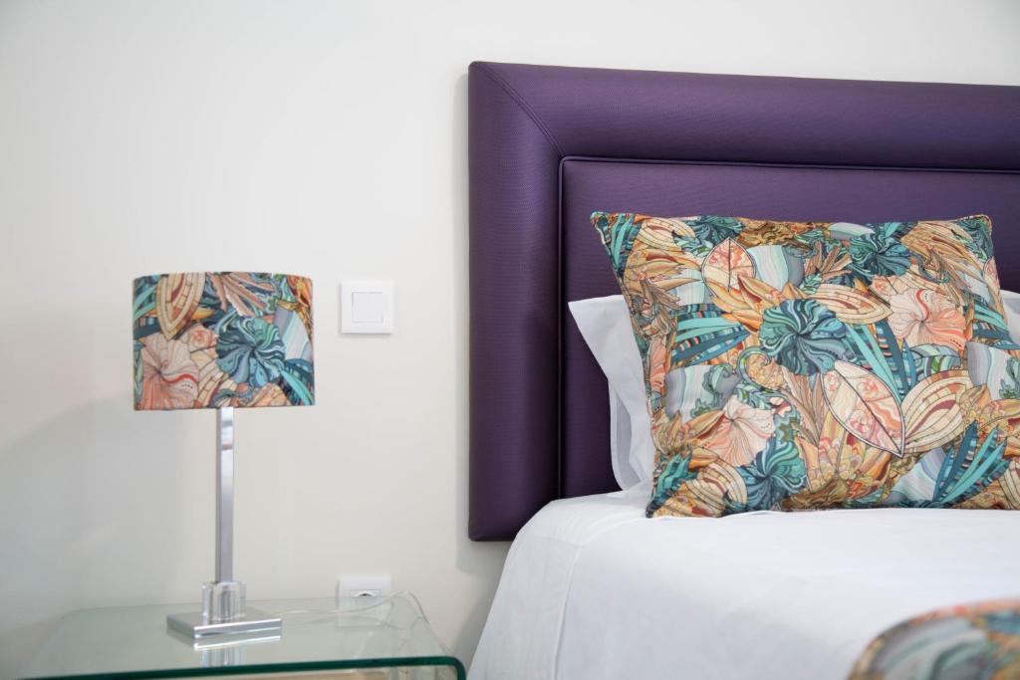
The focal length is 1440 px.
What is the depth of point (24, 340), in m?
2.199
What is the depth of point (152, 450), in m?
2.229
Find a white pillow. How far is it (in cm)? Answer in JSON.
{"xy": [622, 384], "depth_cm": 218.2}
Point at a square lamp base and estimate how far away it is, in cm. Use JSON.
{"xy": [224, 627], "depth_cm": 188.5}
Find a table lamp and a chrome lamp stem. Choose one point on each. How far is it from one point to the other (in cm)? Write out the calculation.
Table lamp: at (222, 375), depth ≈ 187.7 cm
Chrome lamp stem: at (223, 585), depth ≈ 192.3 cm
Gap in the image plane ≈ 28.1 cm
Depth gap = 192.3 − 187.7 = 4.6 cm
Total distance = √(gap in the image plane² + depth gap²) = √(28.1² + 4.6²) = 28.5 cm
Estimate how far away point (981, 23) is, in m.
2.553
